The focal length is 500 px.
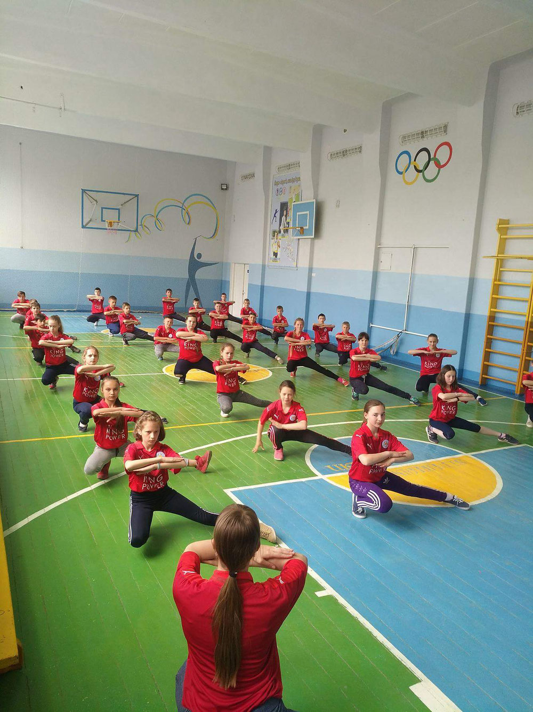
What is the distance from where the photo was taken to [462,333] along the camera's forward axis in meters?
11.5

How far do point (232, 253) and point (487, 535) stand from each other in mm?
18817

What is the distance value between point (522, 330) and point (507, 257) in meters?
1.54

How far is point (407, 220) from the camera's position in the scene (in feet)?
42.9

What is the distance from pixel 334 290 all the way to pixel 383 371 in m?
4.37

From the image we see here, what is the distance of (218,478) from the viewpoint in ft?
18.5

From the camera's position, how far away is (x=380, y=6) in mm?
8211

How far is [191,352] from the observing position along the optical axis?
9.71m

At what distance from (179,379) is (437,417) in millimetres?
4982

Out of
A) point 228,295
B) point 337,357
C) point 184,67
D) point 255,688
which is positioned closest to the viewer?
point 255,688

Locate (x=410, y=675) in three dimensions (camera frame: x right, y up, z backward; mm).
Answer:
(862, -1918, -3016)

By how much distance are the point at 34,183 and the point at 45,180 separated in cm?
40

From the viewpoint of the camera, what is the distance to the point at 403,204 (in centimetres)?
1318

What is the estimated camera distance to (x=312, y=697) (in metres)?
2.83

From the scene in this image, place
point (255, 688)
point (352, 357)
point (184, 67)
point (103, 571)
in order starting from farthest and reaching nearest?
point (184, 67), point (352, 357), point (103, 571), point (255, 688)

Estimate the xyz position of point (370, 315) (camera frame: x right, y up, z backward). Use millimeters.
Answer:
(2974, 1164, -14344)

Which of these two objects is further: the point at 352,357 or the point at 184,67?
the point at 184,67

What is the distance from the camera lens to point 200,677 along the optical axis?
2016 mm

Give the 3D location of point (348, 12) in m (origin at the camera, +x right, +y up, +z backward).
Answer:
(1.34, 5.58, -8.16)

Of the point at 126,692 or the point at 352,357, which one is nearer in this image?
the point at 126,692

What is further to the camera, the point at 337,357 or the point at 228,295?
the point at 228,295

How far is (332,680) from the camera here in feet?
9.66

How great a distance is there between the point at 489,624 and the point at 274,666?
7.22 feet
